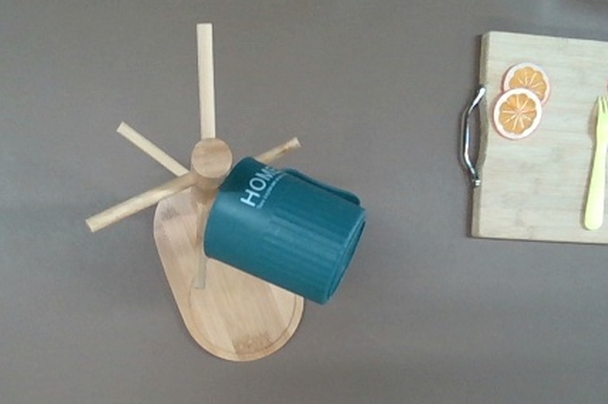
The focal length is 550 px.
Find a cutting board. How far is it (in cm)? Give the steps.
Location: (528, 198)
Opposite edges: (589, 243), (599, 41)
Span in pixels = √((599 − 589)² + (243 − 41)²) = 202 px
Physical span ≈ 24.0 cm
Depth = focal length × physical span / span in pixels = 550 × 24.0 / 202 = 65.3 cm
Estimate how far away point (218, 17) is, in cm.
61.0
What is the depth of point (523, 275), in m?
0.670
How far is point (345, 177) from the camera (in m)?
0.636
